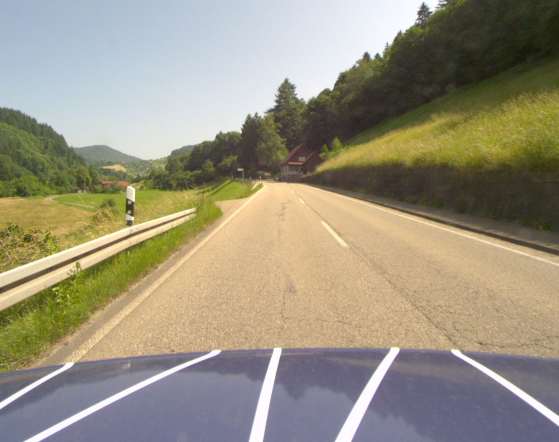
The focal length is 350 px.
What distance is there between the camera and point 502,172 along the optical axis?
10.7 metres

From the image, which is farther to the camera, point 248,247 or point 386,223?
point 386,223

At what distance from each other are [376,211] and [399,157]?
7.04 metres

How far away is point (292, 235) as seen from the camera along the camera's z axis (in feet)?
31.8

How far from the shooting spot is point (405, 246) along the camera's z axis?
815cm

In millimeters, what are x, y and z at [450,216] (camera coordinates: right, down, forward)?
(6191, -182, 12646)

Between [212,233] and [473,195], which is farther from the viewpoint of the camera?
[473,195]

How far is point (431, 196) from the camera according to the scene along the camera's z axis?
608 inches

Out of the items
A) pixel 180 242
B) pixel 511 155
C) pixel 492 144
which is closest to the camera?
pixel 180 242

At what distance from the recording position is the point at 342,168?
37.5 meters

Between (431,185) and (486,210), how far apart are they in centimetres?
471

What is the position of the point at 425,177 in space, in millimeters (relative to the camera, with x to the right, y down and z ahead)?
(6932, -2088, 16363)

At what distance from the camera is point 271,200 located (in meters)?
21.9

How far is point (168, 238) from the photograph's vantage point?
24.3 ft

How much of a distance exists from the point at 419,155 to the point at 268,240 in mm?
11567

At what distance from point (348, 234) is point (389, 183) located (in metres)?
13.0

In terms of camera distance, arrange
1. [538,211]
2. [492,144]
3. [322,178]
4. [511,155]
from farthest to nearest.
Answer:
[322,178], [492,144], [511,155], [538,211]

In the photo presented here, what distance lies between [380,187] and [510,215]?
43.4 feet

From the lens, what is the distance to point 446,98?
7565 cm

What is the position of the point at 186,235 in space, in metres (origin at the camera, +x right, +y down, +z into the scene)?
(-2.25, 0.33, 8.48)

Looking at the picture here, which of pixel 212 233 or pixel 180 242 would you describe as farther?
pixel 212 233

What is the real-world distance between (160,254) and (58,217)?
3332 inches

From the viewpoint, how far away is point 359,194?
25763mm
